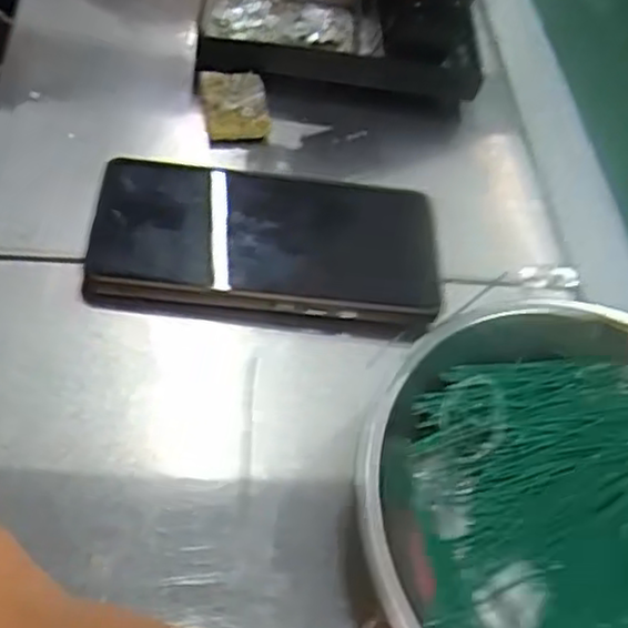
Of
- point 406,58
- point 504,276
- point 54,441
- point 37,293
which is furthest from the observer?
point 406,58

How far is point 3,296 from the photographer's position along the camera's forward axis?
0.348 metres

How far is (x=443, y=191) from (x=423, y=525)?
0.267m

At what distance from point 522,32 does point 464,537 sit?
1.283ft

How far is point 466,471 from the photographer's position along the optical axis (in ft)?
1.070

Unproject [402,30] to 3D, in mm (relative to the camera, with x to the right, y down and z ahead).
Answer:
(50, -163, 455)

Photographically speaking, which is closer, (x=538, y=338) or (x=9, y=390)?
(x=9, y=390)

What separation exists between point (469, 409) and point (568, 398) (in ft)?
0.146

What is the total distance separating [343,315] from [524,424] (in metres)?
0.090

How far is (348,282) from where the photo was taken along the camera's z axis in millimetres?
365

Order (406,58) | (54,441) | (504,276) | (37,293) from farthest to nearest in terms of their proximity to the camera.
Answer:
1. (406,58)
2. (504,276)
3. (37,293)
4. (54,441)

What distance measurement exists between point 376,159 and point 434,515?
0.845ft

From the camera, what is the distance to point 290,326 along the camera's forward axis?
0.371 m

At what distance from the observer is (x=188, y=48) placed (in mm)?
764

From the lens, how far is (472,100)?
0.470 meters

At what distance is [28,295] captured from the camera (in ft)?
1.153

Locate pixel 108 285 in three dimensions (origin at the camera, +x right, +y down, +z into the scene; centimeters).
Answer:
(-9.2, -1.3, 35.0)

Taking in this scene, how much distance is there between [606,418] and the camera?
34.4cm

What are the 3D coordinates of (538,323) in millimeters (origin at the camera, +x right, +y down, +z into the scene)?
(99, 4, 361)

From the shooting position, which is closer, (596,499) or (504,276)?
(596,499)

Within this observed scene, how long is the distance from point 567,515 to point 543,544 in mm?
16

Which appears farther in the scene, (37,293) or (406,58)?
(406,58)

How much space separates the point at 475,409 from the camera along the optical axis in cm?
33.5
